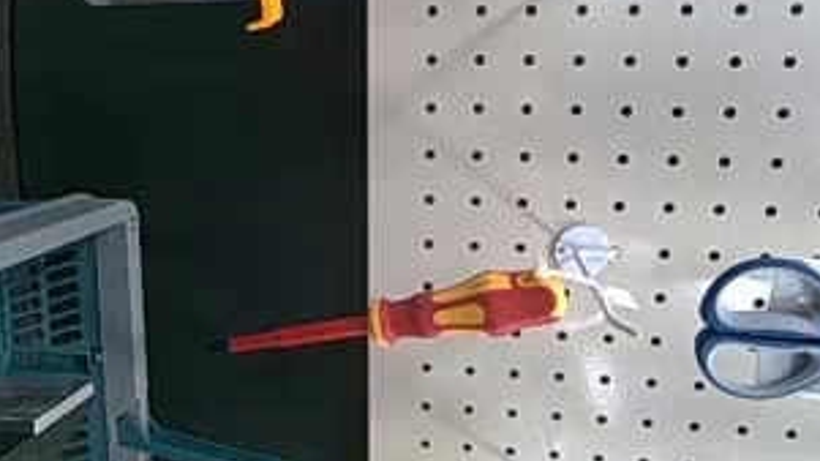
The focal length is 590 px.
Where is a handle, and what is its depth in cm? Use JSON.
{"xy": [499, 301], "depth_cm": 29.4}
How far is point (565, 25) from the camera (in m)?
0.345
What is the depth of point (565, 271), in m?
0.369
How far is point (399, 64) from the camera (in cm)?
36.2
